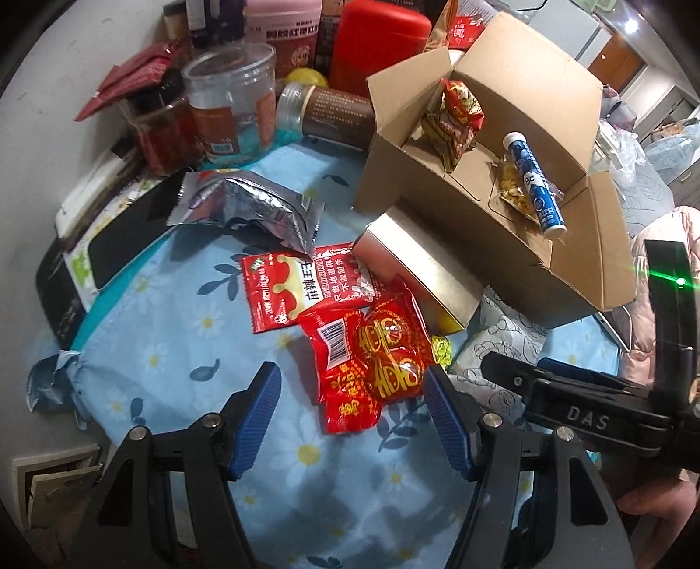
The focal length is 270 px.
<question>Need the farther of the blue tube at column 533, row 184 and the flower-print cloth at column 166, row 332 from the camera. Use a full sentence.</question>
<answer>Depth comparison of the blue tube at column 533, row 184 and the flower-print cloth at column 166, row 332: the farther is the blue tube.</answer>
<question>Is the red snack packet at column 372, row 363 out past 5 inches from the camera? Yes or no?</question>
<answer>yes</answer>
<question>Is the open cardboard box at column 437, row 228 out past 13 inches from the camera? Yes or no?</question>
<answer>no</answer>
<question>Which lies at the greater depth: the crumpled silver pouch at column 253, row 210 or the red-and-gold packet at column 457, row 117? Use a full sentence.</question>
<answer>Looking at the crumpled silver pouch at column 253, row 210 and the red-and-gold packet at column 457, row 117, the one further back is the red-and-gold packet.</answer>
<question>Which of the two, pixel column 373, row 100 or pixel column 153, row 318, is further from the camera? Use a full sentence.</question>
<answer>In this photo, of pixel column 373, row 100 and pixel column 153, row 318, the more distant one is pixel column 153, row 318.</answer>
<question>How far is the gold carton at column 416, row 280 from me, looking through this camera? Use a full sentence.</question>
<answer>The gold carton at column 416, row 280 is at a depth of 7.0 inches.</answer>
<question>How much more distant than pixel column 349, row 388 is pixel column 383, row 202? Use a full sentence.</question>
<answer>Measured from the camera, pixel column 383, row 202 sits behind pixel column 349, row 388 by 1.3 inches.</answer>
